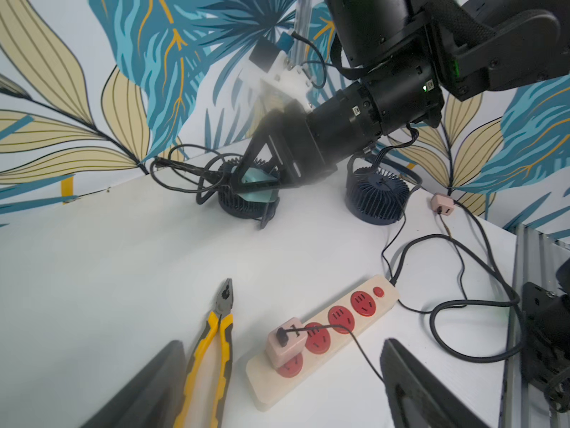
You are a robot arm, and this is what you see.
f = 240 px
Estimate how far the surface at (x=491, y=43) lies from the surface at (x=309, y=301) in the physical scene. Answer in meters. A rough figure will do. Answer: 0.33 m
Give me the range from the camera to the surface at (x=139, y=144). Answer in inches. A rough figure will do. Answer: 21 in
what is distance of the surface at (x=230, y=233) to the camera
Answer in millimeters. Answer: 452 mm
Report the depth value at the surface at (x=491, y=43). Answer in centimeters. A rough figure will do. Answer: 16 cm
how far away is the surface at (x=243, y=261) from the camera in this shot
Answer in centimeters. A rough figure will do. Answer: 41 cm
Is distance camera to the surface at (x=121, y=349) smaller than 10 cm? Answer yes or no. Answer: No
